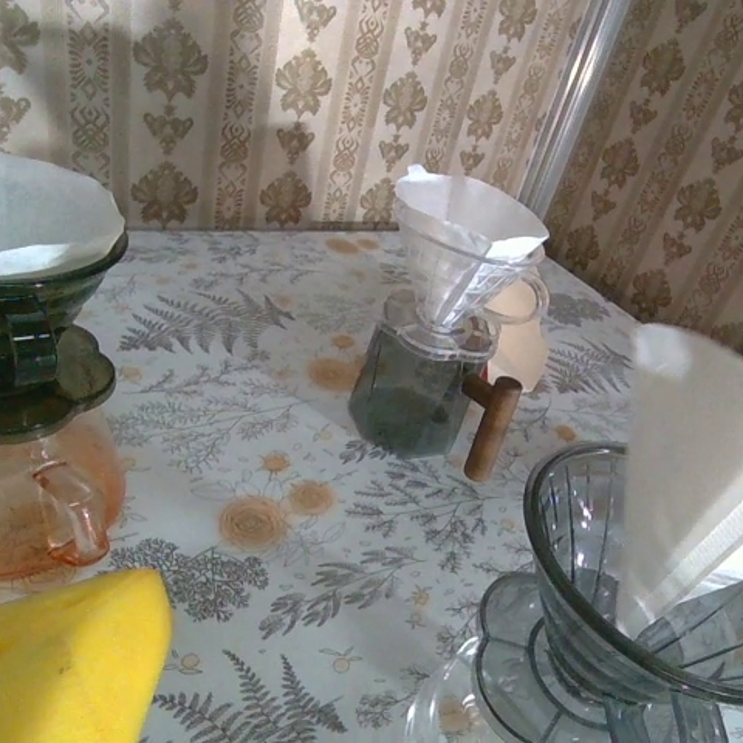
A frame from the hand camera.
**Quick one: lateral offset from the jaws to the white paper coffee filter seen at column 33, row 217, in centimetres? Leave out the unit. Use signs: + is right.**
-18.8

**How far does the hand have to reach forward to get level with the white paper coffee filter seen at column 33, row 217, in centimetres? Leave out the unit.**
19.5

